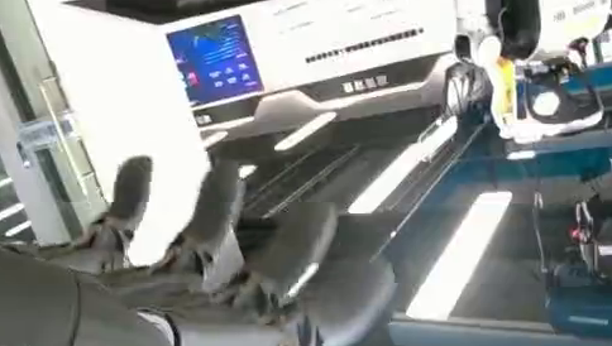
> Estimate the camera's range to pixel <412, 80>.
7.719 m
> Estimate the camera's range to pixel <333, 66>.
8.070 m
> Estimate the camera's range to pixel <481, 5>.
1.662 m
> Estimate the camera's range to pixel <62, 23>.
3.021 m
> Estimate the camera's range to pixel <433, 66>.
7.557 m
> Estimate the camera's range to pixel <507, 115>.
1.911 m
